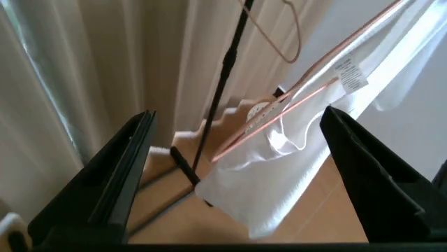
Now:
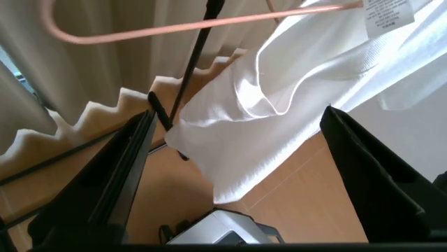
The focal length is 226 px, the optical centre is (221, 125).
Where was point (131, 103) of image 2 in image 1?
[156, 160]
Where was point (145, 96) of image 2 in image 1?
[168, 151]
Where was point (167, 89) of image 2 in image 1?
[186, 142]
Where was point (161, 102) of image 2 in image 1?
[183, 155]
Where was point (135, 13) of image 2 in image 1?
[163, 80]
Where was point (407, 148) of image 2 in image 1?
[421, 163]
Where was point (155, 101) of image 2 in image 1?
[177, 155]
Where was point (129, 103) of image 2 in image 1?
[154, 160]
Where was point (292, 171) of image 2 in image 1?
[316, 205]
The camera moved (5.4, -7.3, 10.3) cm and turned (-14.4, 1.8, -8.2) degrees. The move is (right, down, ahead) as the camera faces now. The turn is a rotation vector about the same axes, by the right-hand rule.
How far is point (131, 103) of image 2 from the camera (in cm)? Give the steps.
In image 1: (156, 160)
Lens distortion: small
Without the rotation = (156, 160) rotated by (14.4, -1.8, 8.2) degrees = (148, 93)
Shift in x = 148 - 131 = 17 px
Pixels from centre = 148 - 221 = -73 px
Depth = (focal length · move right - pixels from centre · move ahead) / shift = (226 · 5.4 - (-73) · 10.3) / 17 = (1220.4 - (-751.9)) / 17 = 1972.3 / 17 = 116.0 cm
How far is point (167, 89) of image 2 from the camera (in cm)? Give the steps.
In image 1: (186, 142)
Lens distortion: small
Without the rotation = (186, 142) rotated by (14.4, -1.8, 8.2) degrees = (180, 79)
Shift in x = 180 - 167 = 13 px
Pixels from centre = 180 - 221 = -41 px
Depth = (focal length · move right - pixels from centre · move ahead) / shift = (226 · 5.4 - (-41) · 10.3) / 13 = (1220.4 - (-422.3)) / 13 = 1642.7 / 13 = 126.4 cm
